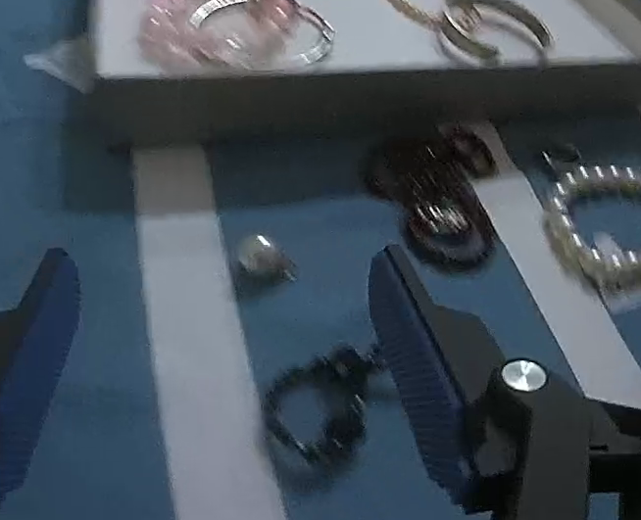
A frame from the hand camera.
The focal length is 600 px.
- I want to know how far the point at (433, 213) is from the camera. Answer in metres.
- 0.222 m
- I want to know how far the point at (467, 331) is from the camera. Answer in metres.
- 0.094 m
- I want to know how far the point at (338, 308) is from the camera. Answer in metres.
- 0.194 m
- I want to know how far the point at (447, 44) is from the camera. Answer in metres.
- 0.304 m
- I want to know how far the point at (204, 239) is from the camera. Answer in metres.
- 0.202 m
